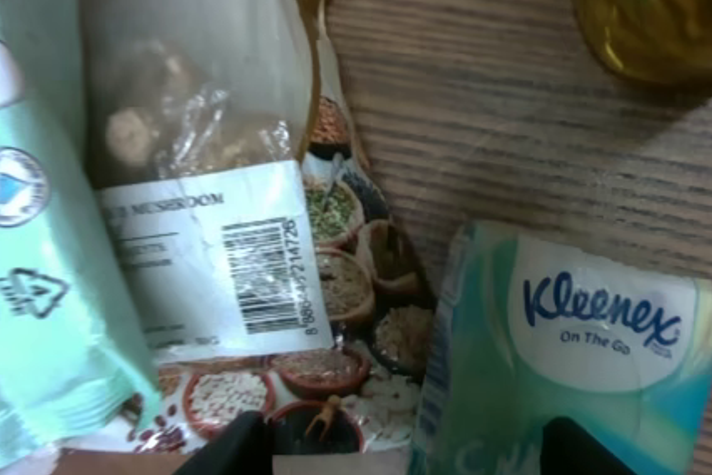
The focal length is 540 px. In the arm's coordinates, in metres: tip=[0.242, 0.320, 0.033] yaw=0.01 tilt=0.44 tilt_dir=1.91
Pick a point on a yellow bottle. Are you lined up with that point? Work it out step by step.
Yellow bottle: pixel (687, 10)
Where the gripper would land: (424, 433)
Gap right in the image ≈ 0.044 m
Gap up in the image ≈ 0.074 m
Image right, in the arm's axes = (cos(yaw), sin(yaw)) = (cos(0.01), sin(0.01)) = (1.000, 0.010)
Image up, in the arm's axes = (-sin(yaw), cos(yaw)) = (-0.010, 1.000)
Move = gap right · image right + gap up · image up = 0.044 · (1.000, 0.010) + 0.074 · (-0.010, 1.000) = (0.043, 0.074) m
New position = tip + move = (0.242, 0.320) + (0.043, 0.074) = (0.285, 0.394) m
Length of the move = √(0.043² + 0.074²) = 0.086 m
Lined up (within 0.02 m)? 0.086 ≥ 0.02, so no
